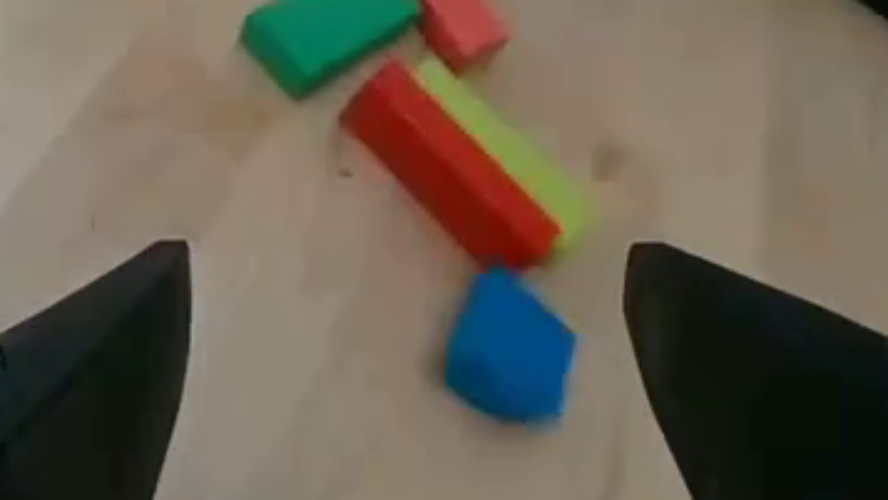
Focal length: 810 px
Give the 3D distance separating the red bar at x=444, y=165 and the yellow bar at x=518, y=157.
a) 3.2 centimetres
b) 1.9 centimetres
a)
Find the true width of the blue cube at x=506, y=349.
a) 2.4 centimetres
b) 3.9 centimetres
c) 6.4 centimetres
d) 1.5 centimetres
b)
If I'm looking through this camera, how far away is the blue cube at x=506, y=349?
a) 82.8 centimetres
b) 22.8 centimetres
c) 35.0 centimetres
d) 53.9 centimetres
b)
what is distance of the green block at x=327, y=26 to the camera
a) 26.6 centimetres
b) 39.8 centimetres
a)
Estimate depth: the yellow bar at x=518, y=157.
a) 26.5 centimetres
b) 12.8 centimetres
a)
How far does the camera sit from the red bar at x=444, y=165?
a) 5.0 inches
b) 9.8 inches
b)
